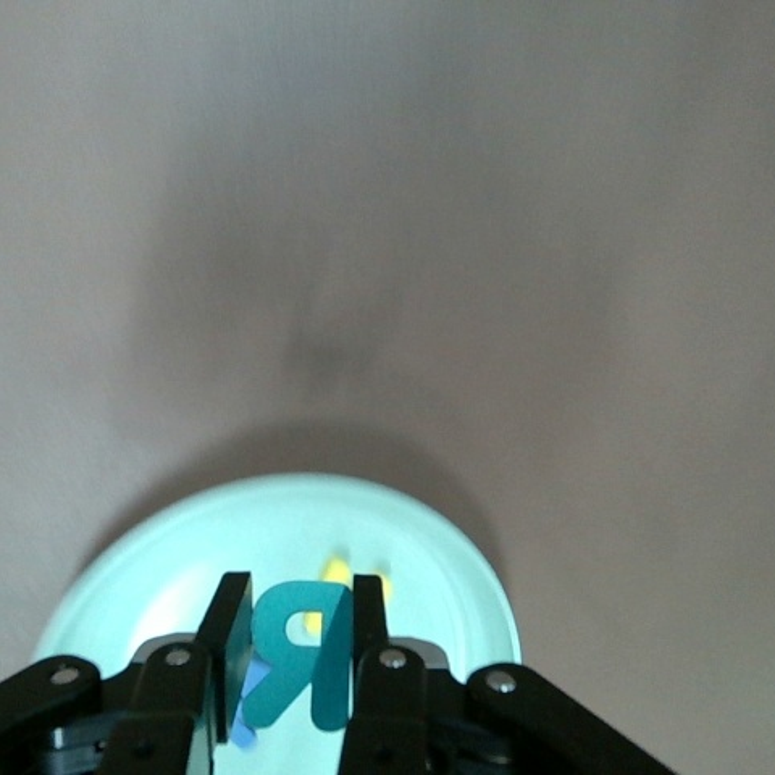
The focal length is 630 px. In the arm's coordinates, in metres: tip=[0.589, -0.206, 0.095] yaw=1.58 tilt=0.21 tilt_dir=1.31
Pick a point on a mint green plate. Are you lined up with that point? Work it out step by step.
Mint green plate: at (278, 528)
Where the gripper would land: (299, 631)
Gap right in the picture ≈ 0.004 m
Gap up in the picture ≈ -0.005 m (as if seen from straight overhead; perspective puts the point's pixel above the landing spot)
Picture right, in the arm's axes = (cos(yaw), sin(yaw)) = (cos(1.58), sin(1.58)) = (-0.009, 1.000)
Picture up, in the arm's axes = (-sin(yaw), cos(yaw)) = (-1.000, -0.009)
Move = gap right × picture right + gap up × picture up = 0.004 × (-0.009, 1.000) + (-0.005) × (-1.000, -0.009) = (0.005, 0.004) m
New position = tip + move = (0.589, -0.206) + (0.005, 0.004) = (0.594, -0.202) m
Length of the move = √(0.005² + 0.004²) = 0.006 m
Lined up (within 0.02 m)? 0.006 < 0.02, so yes
